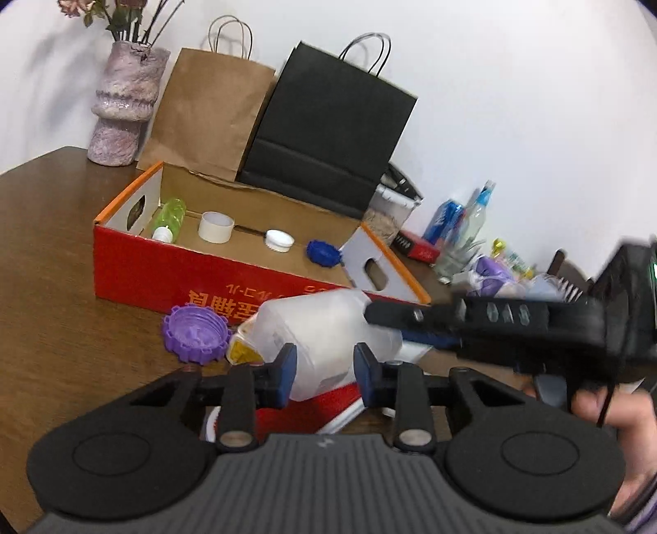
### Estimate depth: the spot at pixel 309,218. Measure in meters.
approximately 0.463 meters

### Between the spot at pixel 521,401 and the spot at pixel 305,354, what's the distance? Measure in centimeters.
approximately 11.0 centimeters

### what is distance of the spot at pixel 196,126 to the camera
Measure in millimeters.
approximately 487 millimeters

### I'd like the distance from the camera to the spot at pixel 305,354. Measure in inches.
approximately 6.1 inches

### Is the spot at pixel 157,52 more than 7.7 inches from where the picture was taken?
yes

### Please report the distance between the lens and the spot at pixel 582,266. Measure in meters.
approximately 1.032 meters

